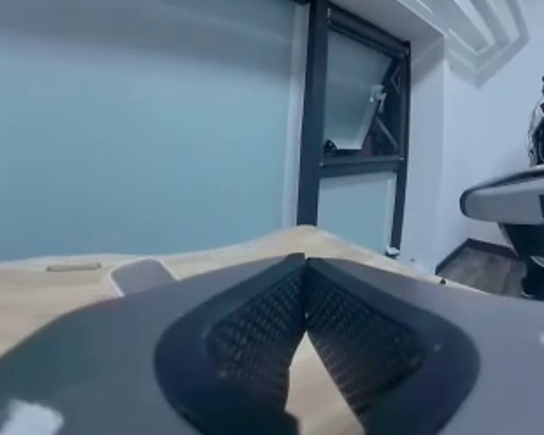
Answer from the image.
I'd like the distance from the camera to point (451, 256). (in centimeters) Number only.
221.2

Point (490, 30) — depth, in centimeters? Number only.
144.3

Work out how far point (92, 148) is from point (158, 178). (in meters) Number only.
0.274

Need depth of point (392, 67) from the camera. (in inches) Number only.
67.1

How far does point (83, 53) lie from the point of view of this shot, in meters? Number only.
0.717

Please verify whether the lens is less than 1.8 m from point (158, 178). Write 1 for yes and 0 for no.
1

